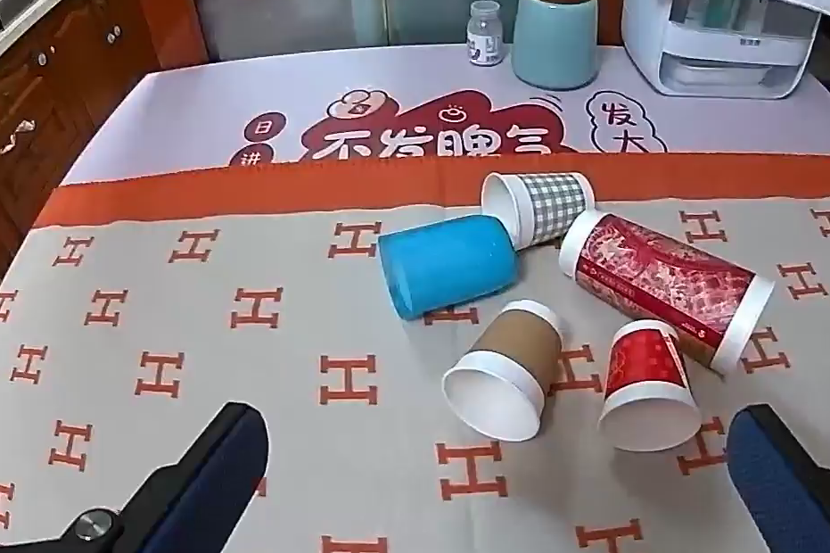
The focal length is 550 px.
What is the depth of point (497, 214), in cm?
50.6
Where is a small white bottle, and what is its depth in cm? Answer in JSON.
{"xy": [486, 29], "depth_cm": 72.3}
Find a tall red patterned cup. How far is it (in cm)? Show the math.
Location: (639, 271)
Endpoints: (642, 318), (679, 242)
Apparent size = sqrt((679 - 642)^2 + (318 - 242)^2) = 85 px
Real size ≈ 6.8 cm
Depth = focal length * real size / apparent size = 550 * 6.8 / 85 = 44.0 cm
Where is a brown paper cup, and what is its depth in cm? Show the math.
Location: (521, 340)
Endpoints: (481, 433), (523, 301)
Apparent size = sqrt((523 - 481)^2 + (433 - 301)^2) = 139 px
Real size ≈ 10.6 cm
Depth = focal length * real size / apparent size = 550 * 10.6 / 139 = 41.9 cm
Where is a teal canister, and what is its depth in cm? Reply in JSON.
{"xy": [555, 26], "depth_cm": 64.8}
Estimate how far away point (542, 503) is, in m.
0.363
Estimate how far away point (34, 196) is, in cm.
122.1
